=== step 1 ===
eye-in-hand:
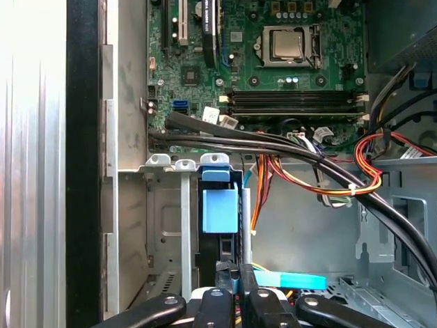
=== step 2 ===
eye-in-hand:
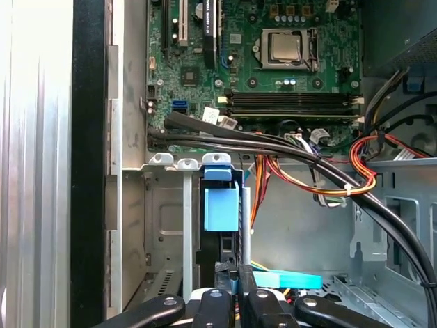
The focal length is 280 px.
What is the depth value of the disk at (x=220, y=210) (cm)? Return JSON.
{"estimate_cm": 16.9}

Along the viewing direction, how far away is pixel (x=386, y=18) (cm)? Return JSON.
{"estimate_cm": 28.3}

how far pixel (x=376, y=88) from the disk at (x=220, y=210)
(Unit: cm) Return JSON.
{"estimate_cm": 27.1}

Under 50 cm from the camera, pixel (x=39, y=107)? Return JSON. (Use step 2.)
{"estimate": true}

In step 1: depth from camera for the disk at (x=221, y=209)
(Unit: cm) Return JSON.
{"estimate_cm": 16.5}

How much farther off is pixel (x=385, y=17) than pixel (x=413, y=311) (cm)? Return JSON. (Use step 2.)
{"estimate_cm": 5.1}

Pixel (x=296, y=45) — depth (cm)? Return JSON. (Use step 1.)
{"estimate_cm": 30.6}

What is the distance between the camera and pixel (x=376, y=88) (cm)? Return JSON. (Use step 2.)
{"estimate_cm": 32.7}

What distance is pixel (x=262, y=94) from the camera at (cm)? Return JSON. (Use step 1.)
{"estimate_cm": 30.1}

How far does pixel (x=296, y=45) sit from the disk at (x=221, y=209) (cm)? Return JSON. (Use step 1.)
{"estimate_cm": 22.8}

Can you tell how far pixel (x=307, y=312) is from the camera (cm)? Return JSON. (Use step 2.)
{"estimate_cm": 9.6}

